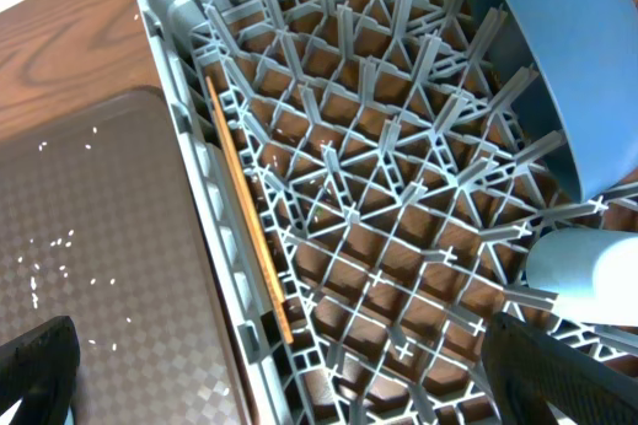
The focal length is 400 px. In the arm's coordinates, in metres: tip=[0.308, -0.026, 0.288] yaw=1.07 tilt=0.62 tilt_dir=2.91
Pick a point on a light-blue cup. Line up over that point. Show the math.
Light-blue cup: pixel (574, 32)
Spot straight below the gripper: (339, 290)
Error right in the picture ≈ 0.122 m
Error up in the picture ≈ 0.129 m
Picture right, in the arm's axes = (cos(yaw), sin(yaw)) = (cos(1.07), sin(1.07)) = (0.480, 0.877)
Picture up, in the arm's axes = (-sin(yaw), cos(yaw)) = (-0.877, 0.480)
Move = error right · picture right + error up · picture up = 0.122 · (0.480, 0.877) + 0.129 · (-0.877, 0.480) = (-0.055, 0.169) m
Goal = tip + move = (0.308, -0.026) + (-0.055, 0.169) = (0.253, 0.143) m
Length of the move = √((-0.055)² + 0.169²) = 0.178 m
Lined up before moving (within 0.02 m)? 0.178 ≥ 0.02, so no
